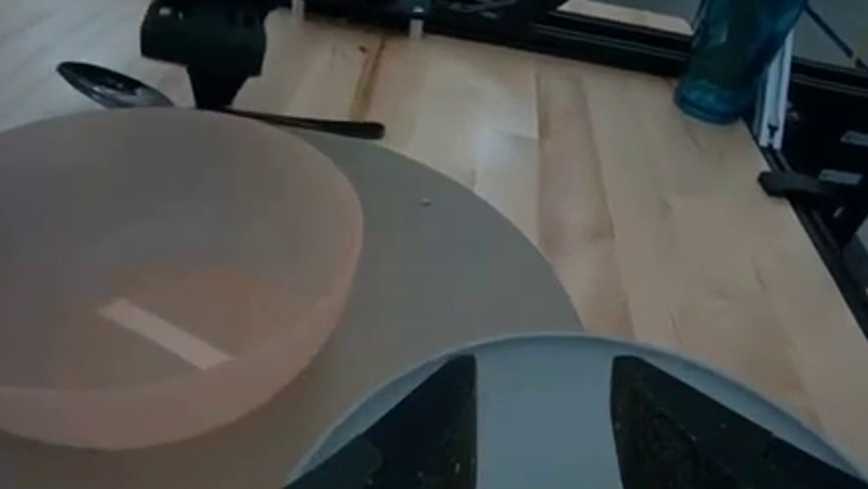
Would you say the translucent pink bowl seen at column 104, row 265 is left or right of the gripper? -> Left
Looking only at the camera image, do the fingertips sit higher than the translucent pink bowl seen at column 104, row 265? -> No
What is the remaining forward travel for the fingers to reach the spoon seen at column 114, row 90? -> 348 millimeters
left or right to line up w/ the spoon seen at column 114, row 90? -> Left
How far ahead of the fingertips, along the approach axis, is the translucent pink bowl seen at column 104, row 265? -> 206 millimeters
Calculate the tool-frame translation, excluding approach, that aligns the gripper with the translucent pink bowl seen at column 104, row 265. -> Left by 207 millimeters / down by 47 millimeters
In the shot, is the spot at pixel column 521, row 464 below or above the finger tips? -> Below
